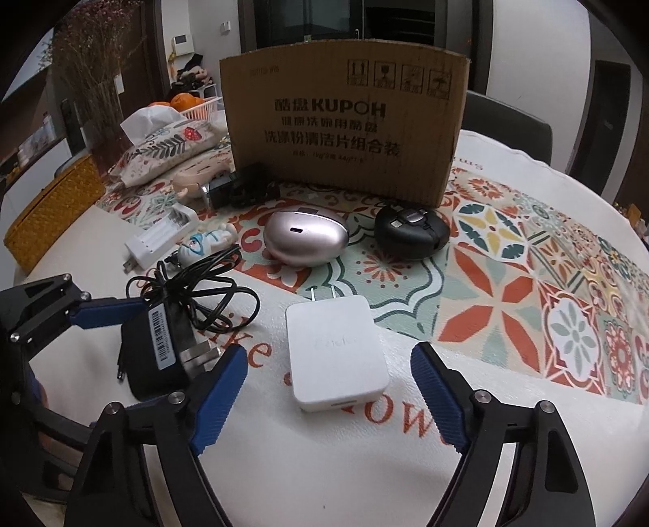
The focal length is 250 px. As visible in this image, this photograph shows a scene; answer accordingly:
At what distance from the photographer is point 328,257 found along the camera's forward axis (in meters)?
0.165

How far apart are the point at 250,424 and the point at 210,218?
194mm

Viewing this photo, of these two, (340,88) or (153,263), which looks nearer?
(340,88)

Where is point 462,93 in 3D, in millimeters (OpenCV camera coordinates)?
(99, -137, 126)

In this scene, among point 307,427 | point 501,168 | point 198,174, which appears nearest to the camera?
point 307,427

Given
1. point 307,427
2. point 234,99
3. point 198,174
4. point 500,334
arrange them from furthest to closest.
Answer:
1. point 198,174
2. point 234,99
3. point 500,334
4. point 307,427

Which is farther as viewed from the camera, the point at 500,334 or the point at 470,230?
the point at 470,230

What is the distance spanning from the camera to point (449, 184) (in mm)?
266

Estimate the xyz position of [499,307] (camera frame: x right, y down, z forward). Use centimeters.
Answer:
(12.4, 2.1, 15.0)

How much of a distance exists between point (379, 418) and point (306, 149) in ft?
0.731

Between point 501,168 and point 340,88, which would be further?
point 501,168

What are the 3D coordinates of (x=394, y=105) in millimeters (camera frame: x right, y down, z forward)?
(51, -133, 154)

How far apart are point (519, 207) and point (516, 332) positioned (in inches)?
7.97

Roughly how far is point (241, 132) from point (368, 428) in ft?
0.894

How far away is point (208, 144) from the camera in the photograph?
36.5 cm

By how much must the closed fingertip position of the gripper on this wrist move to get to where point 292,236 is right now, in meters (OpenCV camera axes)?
(-0.024, -0.064, 0.033)

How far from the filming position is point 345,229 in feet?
0.556

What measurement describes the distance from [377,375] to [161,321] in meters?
0.114

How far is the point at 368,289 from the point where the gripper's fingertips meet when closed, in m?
0.053

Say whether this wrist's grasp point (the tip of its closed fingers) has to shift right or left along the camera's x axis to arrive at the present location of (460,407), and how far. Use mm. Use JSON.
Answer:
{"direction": "right", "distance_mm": 42}

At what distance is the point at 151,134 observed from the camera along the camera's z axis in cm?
29.8

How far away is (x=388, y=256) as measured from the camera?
18.4 cm

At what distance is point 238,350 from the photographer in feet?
0.345

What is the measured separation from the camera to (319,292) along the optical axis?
164 millimetres

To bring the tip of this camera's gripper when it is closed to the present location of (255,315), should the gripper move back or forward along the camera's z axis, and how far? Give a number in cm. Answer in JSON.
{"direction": "forward", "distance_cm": 2.0}

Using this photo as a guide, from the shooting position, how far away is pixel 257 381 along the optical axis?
0.125 meters

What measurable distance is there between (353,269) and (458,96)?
0.158m
